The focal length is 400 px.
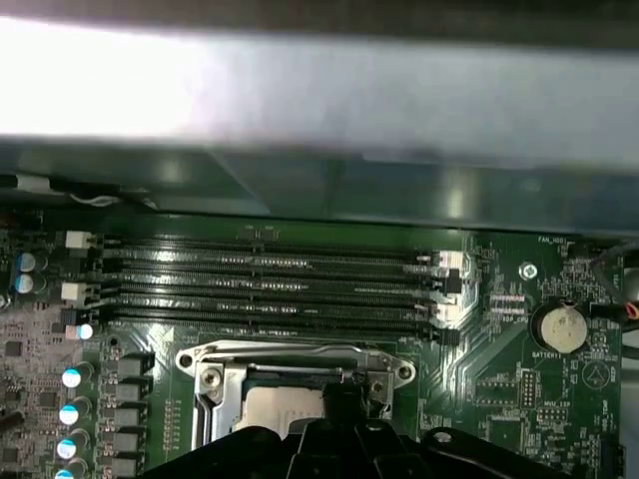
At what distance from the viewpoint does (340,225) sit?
17.0 centimetres

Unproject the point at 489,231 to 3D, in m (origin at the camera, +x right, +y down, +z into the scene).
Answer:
(0.074, -0.006, 0.170)

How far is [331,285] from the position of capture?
17.2cm

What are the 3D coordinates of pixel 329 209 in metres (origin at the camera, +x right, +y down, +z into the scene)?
(0.004, -0.013, 0.142)

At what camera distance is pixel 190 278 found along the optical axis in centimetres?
17.2

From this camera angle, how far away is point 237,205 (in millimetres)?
148

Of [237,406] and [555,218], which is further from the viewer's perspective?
[237,406]

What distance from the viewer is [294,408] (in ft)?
0.54

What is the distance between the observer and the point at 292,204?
13.4 cm

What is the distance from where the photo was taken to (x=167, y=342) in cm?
17.2

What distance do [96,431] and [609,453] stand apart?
0.739ft

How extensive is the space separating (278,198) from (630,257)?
0.587ft

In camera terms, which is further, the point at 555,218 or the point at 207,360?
the point at 207,360

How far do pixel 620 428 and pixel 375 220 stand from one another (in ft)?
0.47

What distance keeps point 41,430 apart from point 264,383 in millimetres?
100

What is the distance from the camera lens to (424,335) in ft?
0.55

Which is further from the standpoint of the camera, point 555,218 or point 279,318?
point 279,318

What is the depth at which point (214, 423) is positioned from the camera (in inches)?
6.53

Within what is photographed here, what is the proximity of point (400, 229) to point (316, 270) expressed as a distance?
4.1 cm

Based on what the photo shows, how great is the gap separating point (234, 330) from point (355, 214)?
0.241 ft

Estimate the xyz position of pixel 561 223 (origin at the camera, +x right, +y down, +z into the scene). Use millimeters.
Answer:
(88, -8, 142)
